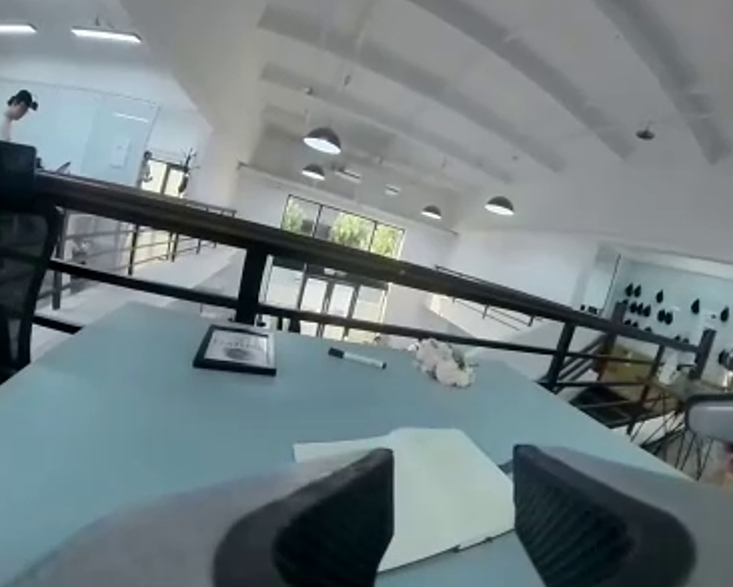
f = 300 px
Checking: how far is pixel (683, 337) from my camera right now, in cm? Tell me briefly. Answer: The z-distance from the camera to pixel (683, 337) is 339.5 cm.
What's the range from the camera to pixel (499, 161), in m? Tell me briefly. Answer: In this image, the depth of pixel (499, 161) is roughly 5.162 m.
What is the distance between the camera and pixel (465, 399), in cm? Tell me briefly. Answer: The depth of pixel (465, 399) is 65.3 cm.
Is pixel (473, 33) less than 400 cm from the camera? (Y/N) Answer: Y.
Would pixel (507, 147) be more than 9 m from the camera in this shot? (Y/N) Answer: N.
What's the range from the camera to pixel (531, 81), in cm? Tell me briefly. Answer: Looking through the camera, pixel (531, 81) is about 284.1 cm away.
